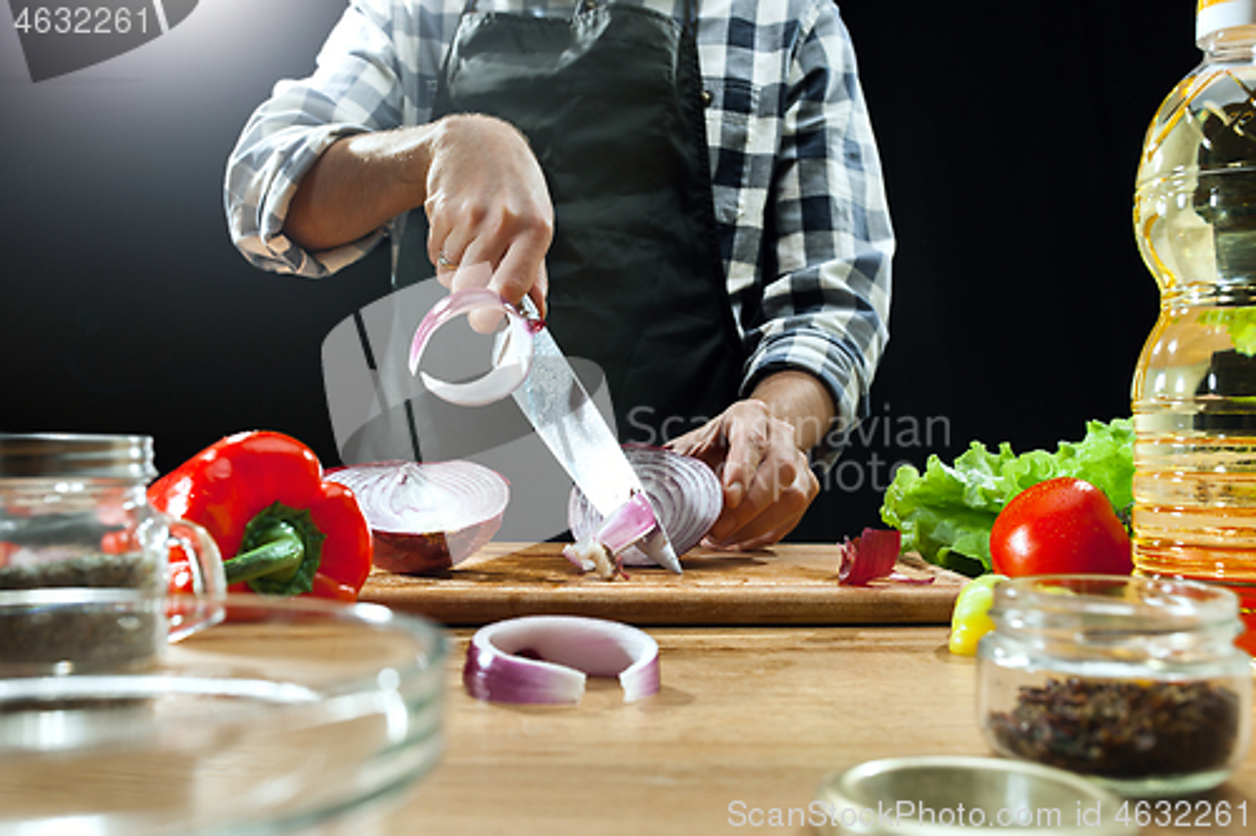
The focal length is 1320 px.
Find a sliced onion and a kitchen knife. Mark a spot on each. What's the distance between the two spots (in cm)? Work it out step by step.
Sliced onion: pixel (558, 659), depth ~ 52.1 cm
Kitchen knife: pixel (584, 438), depth ~ 80.1 cm
Difference in the image plane ~ 8.3 cm
Depth difference = 80.1 - 52.1 = 28.0 cm
Total distance = sqrt(difference in the image plane**2 + depth difference**2) = sqrt(8.3**2 + 28.0**2) = 29.2 cm
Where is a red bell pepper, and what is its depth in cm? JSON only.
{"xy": [272, 518], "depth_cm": 63.4}
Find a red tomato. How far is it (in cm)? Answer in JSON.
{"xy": [1061, 533], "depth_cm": 63.4}
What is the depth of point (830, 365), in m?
1.027
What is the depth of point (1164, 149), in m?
0.566
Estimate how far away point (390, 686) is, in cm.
34.4
